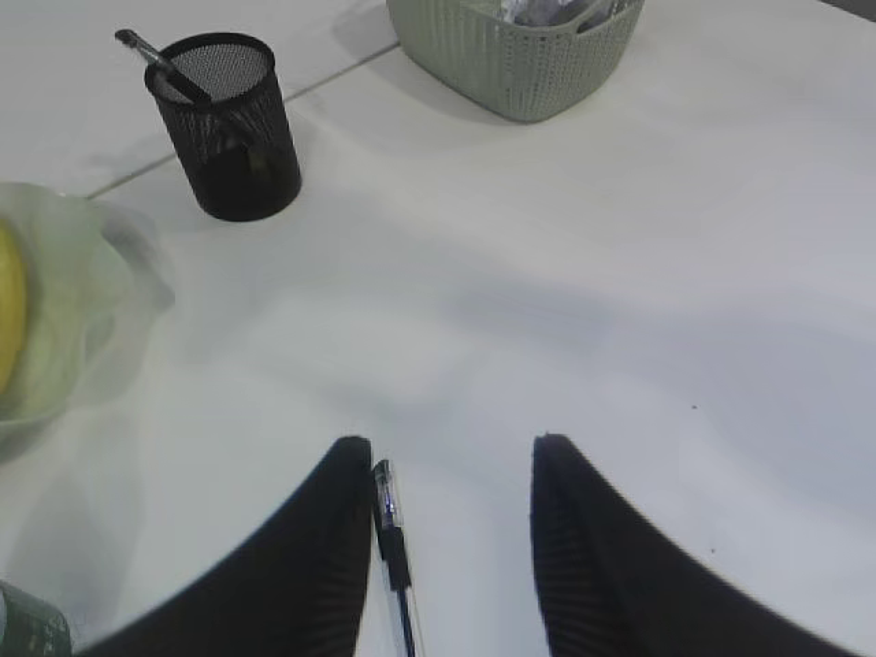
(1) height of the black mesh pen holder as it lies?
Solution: approx. 10.1cm
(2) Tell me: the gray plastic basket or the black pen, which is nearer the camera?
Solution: the black pen
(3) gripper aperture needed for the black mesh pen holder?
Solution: approx. 7.9cm
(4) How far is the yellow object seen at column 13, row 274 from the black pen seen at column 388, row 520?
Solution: approx. 28.5cm
